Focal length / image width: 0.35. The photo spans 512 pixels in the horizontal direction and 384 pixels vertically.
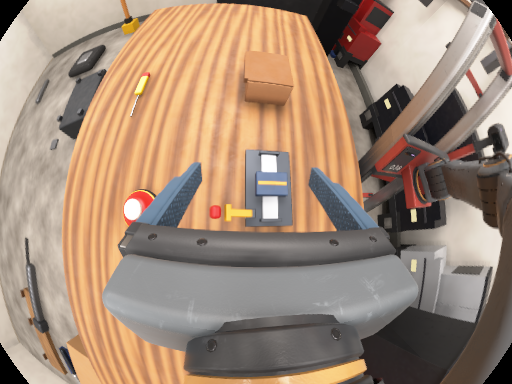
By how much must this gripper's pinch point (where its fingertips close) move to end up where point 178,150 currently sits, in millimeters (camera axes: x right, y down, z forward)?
(-210, -91, 237)

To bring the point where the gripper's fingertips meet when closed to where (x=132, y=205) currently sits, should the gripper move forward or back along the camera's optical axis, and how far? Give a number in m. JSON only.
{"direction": "forward", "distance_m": 0.129}

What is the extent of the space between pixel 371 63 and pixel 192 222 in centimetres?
271.1

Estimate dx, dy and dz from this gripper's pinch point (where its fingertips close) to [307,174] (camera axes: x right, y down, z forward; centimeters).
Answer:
(14.5, -2.8, 28.2)

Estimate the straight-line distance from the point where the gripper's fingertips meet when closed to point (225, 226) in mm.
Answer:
256

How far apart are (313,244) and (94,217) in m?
0.57

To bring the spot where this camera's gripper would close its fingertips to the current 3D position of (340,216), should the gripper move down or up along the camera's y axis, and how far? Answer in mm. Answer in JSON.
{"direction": "down", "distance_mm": 41}

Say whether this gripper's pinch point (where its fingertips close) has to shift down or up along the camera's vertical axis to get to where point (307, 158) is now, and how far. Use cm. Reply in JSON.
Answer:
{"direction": "up", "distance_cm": 7.6}

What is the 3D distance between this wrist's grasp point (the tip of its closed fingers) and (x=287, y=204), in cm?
26.0

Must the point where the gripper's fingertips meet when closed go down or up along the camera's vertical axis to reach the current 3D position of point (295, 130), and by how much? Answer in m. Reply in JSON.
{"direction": "up", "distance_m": 0.165}

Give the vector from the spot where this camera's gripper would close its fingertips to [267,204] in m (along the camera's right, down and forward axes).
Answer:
(0.027, 0.052, 0.224)

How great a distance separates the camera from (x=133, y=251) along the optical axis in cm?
6.0

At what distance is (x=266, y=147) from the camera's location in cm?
48.5

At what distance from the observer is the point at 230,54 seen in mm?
545

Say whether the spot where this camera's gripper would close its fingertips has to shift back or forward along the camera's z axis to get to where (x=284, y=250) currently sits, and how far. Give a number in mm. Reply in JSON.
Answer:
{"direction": "back", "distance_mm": 137}

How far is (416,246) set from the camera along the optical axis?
3.728 ft

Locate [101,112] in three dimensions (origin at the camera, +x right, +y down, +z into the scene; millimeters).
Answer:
(-549, -282, 423)

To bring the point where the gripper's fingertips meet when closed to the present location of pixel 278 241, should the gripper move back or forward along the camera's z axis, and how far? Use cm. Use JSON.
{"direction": "back", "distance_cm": 13.2}

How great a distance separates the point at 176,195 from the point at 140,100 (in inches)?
21.72

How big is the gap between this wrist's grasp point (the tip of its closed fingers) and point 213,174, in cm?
26.5
